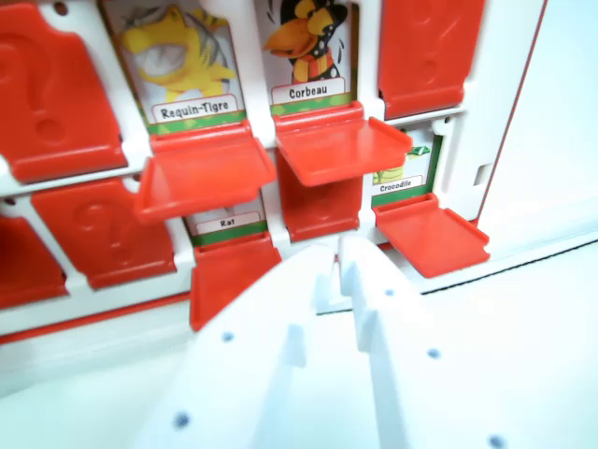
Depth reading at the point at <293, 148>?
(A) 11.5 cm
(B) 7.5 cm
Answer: B
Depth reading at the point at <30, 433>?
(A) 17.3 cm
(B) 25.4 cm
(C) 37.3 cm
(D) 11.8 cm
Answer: D
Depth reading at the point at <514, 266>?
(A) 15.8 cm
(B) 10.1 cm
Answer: A
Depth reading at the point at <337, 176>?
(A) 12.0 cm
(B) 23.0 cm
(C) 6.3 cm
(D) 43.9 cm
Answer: C
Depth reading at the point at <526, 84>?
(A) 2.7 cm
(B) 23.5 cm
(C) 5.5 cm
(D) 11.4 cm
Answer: D
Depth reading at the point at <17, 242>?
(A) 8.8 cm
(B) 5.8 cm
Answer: A
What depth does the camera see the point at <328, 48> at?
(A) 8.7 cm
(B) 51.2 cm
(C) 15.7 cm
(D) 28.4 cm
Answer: A
